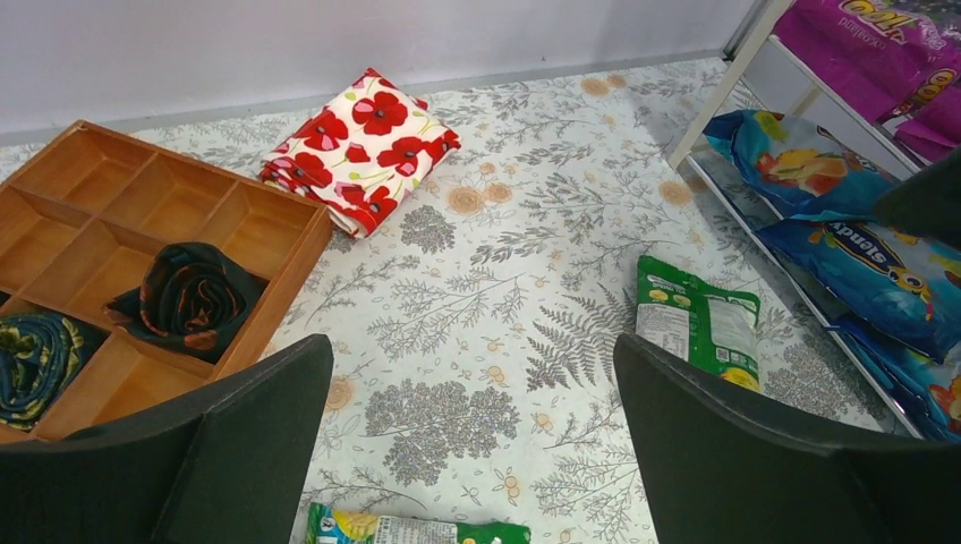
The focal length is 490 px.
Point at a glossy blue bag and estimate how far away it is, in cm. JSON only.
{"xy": [822, 184], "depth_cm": 48.2}
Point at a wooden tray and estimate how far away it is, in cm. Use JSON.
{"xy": [91, 184], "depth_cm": 47.7}
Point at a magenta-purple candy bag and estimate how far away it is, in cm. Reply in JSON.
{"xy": [875, 48], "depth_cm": 39.2}
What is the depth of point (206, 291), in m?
0.399
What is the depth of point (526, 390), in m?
0.441
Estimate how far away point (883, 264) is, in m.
0.483
